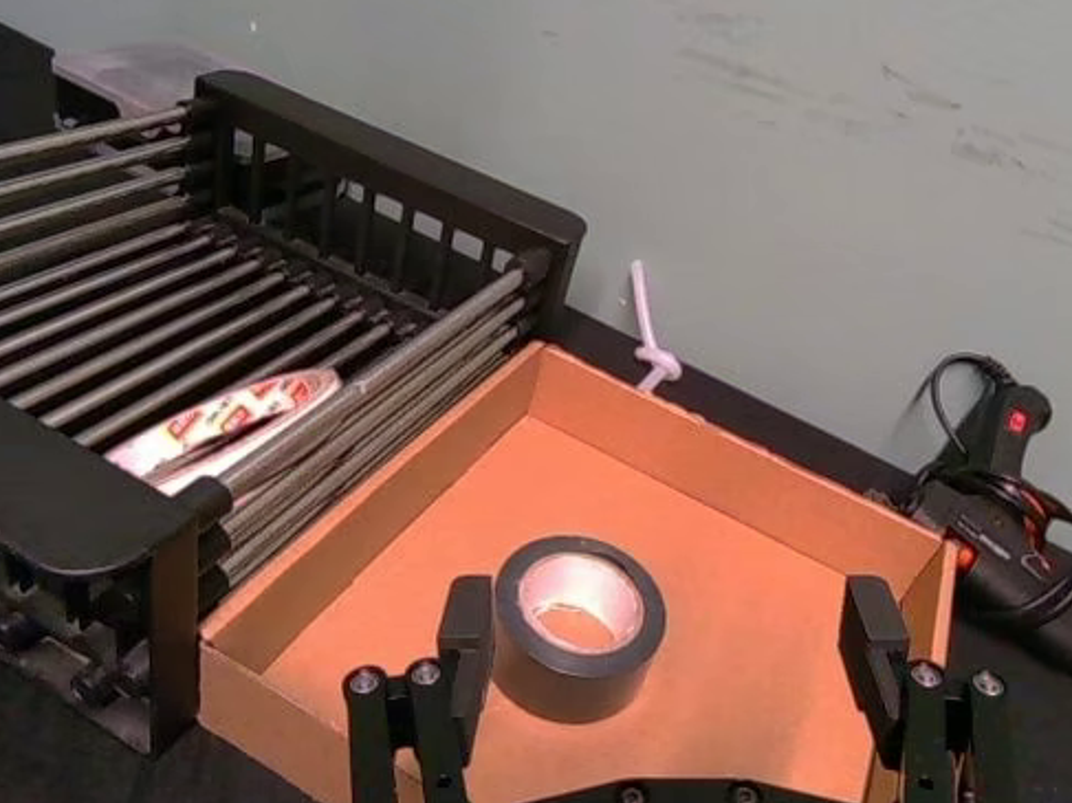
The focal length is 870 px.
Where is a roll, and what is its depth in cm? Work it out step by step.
Position in the image: (582, 617)
Endpoints: (581, 537), (581, 722)
Apparent size = 722 - 537 = 185 px
Real size: about 6.2 cm
Distance = focal length * real size / apparent size = 870 * 6.2 / 185 = 29.2 cm
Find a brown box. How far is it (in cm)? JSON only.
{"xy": [749, 540], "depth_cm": 38.0}
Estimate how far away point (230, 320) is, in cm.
40.5
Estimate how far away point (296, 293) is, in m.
0.422
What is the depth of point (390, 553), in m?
0.320
